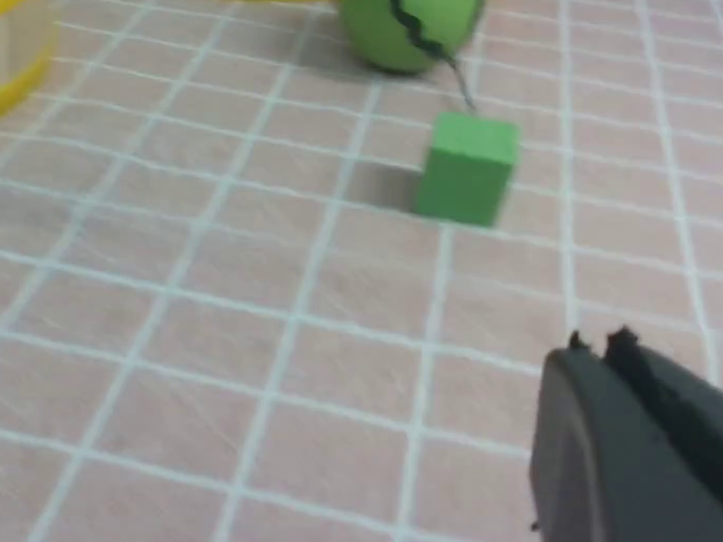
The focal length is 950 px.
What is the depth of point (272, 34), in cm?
53.7
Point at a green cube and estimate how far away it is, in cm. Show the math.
Position in the image: (466, 168)
Opposite edges: (454, 221), (480, 117)
Size in pixels = √((480 − 454)² + (221 − 117)²) = 107 px
True size ≈ 4.5 cm
Distance = focal length × true size / size in pixels = 950 × 4.5 / 107 = 40.0 cm
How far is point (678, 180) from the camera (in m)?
0.436
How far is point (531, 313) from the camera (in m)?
0.353
